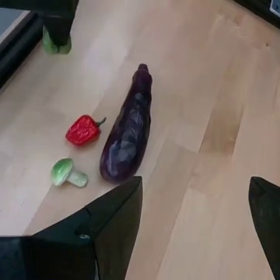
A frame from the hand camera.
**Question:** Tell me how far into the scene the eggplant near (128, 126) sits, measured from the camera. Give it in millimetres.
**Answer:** 274mm.

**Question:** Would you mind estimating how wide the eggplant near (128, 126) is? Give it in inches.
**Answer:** 1.6in.

